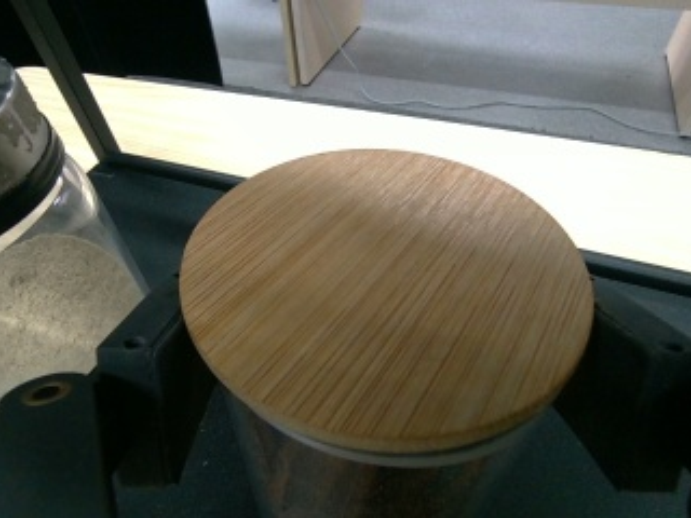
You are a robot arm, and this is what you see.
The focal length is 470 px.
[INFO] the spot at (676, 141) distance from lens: 137 cm
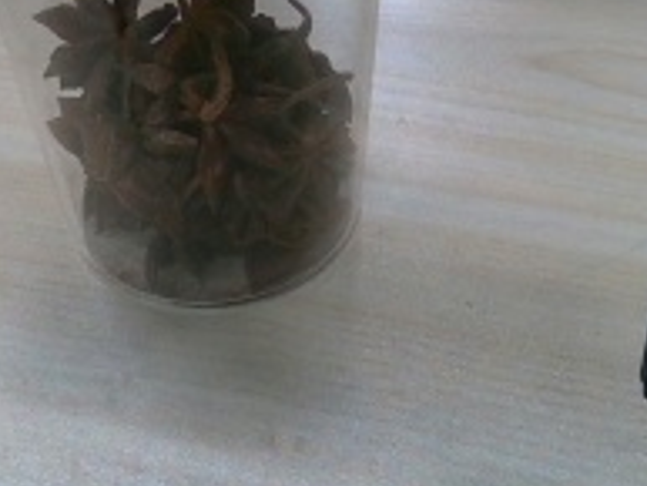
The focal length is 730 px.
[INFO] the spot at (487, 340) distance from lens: 14 cm
